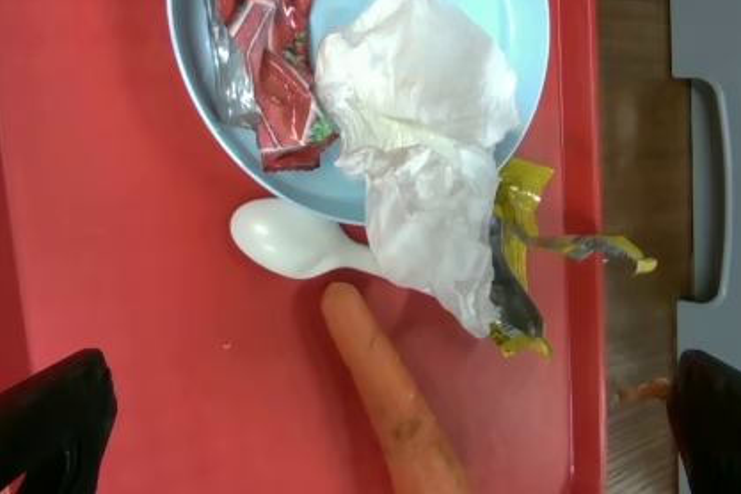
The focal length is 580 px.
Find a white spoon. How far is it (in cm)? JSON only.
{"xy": [292, 242], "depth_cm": 25.0}
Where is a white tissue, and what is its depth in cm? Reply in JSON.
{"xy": [414, 70], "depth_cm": 22.9}
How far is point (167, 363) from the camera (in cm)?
23.8
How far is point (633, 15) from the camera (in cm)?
35.9
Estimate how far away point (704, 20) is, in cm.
35.5
